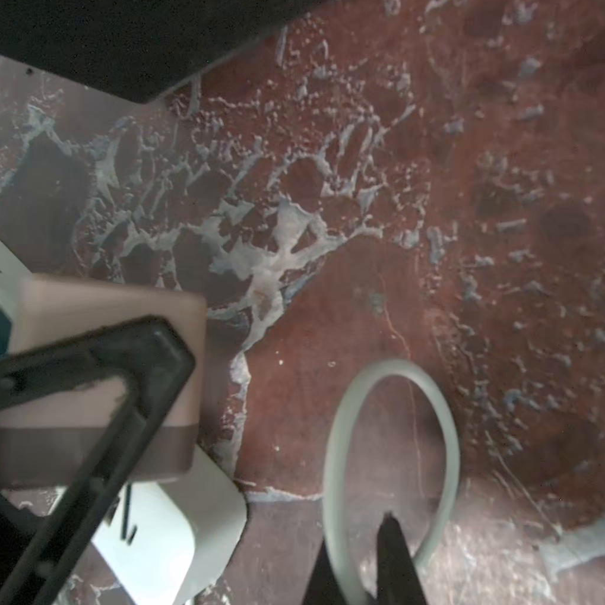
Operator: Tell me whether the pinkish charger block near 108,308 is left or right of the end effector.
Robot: left
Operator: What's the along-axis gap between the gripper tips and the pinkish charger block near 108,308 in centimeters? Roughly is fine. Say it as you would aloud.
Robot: two centimetres
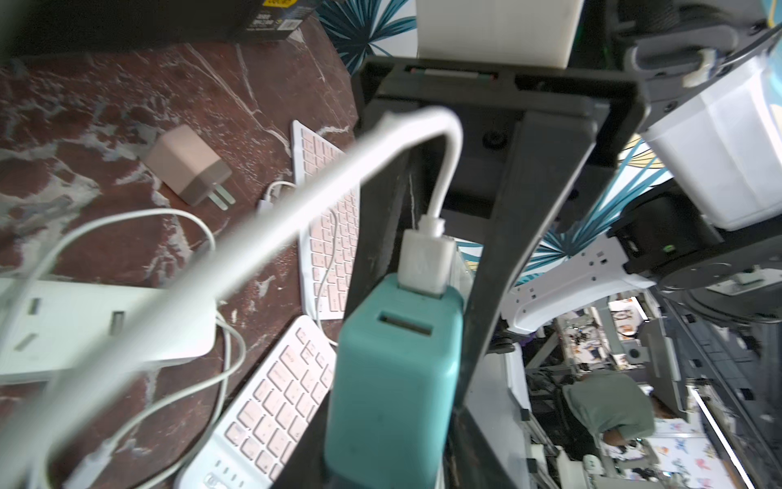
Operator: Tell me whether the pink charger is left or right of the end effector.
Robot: left
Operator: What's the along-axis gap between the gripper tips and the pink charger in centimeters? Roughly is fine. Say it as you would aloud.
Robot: fourteen centimetres
